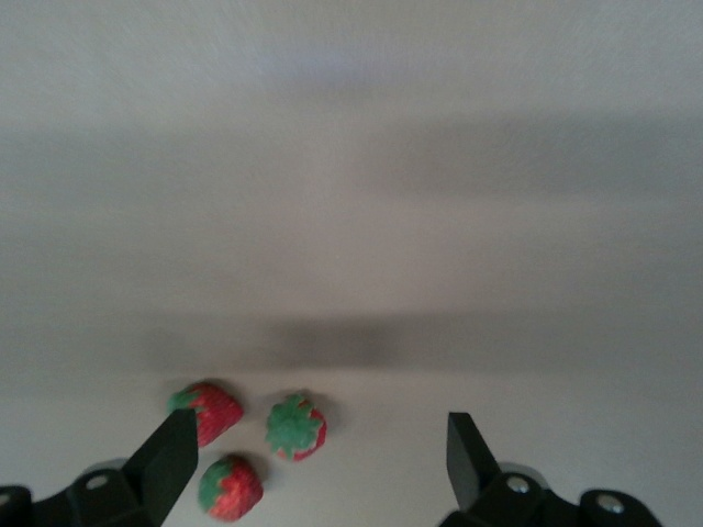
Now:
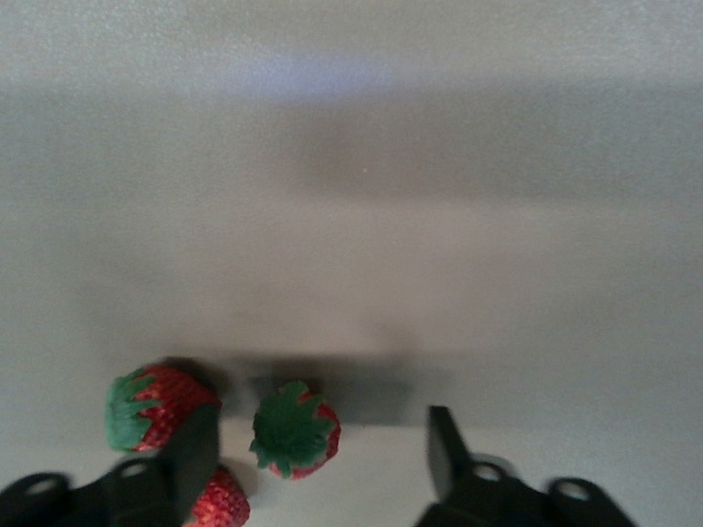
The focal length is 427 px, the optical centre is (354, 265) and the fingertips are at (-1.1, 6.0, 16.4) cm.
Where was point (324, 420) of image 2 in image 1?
[315, 420]
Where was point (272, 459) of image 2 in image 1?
[280, 448]
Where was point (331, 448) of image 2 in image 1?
[320, 438]
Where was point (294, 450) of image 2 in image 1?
[294, 442]
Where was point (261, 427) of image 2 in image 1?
[271, 426]
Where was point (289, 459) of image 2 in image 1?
[291, 448]
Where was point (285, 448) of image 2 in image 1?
[288, 440]
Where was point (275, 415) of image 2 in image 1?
[281, 417]
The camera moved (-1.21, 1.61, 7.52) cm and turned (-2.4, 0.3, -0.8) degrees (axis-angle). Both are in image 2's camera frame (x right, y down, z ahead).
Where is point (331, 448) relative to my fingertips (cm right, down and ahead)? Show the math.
In image 1: (320, 438)
Lens distortion: small
Corrected for the turn = (320, 438) rotated by (2.4, -0.3, 0.8) degrees = (316, 417)
Disparity in y = 417 - 448 = -31 px
Pixels from centre = 417 - 265 = 152 px
Depth = (focal length · move down - pixels from centre · move ahead) / disparity = (427 · 1.61 - 152 · 7.52) / (-31) = (687.47 - 1143.04) / (-31) = -455.57 / (-31) = 14.7 cm
Right of the camera = (x - centre x) · depth / focal length = (331 - 354) · 14.7 / 427 = -0.8 cm
Down from the camera = (y - centre y) · depth / focal length = (448 - 265) · 14.7 / 427 = 6.3 cm
From the fingertips = (right, down, depth) - fingertips = (-0.8, 6.3, 14.7) - (-1.1, 6.0, 16.4) = (0.3, 0.3, -1.7) cm
Between the fingers? yes
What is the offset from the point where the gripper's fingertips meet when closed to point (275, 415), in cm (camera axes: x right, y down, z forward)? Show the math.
In image 1: (281, 417)
Lens distortion: small
Corrected for the turn = (281, 417) rotated by (2.4, -0.3, 0.8) degrees = (278, 396)
Disparity in y = 396 - 415 = -19 px
Pixels from centre = 396 - 265 = 131 px
Depth = (focal length · move down - pixels from centre · move ahead) / disparity = (427 · 1.61 - 131 · 7.52) / (-19) = (687.47 - 985.12) / (-19) = -297.65 / (-19) = 15.7 cm
Right of the camera = (x - centre x) · depth / focal length = (275 - 354) · 15.7 / 427 = -2.9 cm
Down from the camera = (y - centre y) · depth / focal length = (415 - 265) · 15.7 / 427 = 5.5 cm
From the fingertips = (right, down, depth) - fingertips = (-2.9, 5.5, 15.7) - (-1.1, 6.0, 16.4) = (-1.8, -0.5, -0.7) cm
Between the fingers? yes
